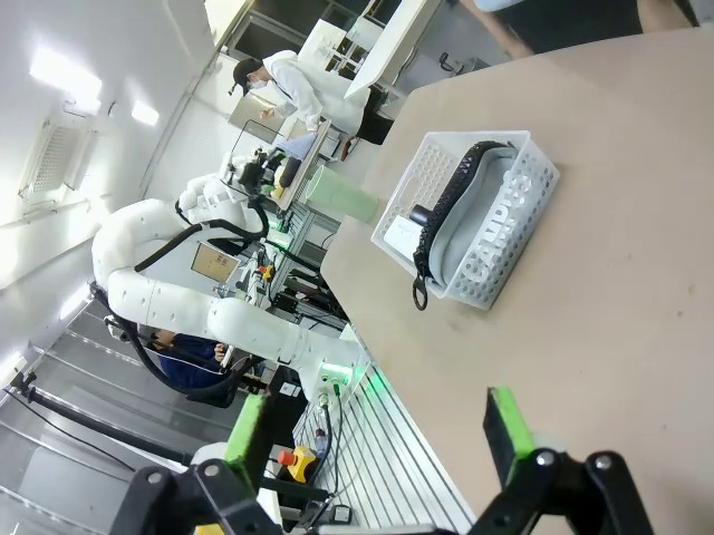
The point at (534, 36) or the point at (180, 437): which one is farther away from the camera?
A) the point at (534, 36)
B) the point at (180, 437)
Answer: B
Judging by depth only, is the point at (28, 329) nearer to the viewer than the point at (176, 42)?
A) Yes
B) No
Answer: A
For this image, is the camera closer to the point at (164, 93) or not, when compared with the point at (79, 464)?
A) No
B) Yes
Answer: A
